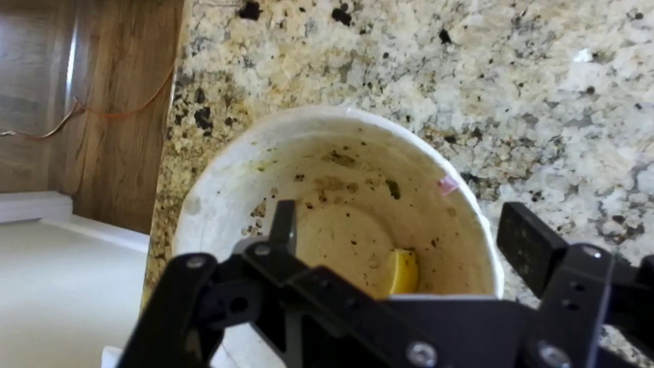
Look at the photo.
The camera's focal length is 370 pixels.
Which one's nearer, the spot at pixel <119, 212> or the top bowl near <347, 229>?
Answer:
the top bowl near <347, 229>
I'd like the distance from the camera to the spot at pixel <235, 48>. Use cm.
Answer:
approximately 30.9 centimeters
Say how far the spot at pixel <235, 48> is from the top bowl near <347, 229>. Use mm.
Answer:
approximately 175 millimeters
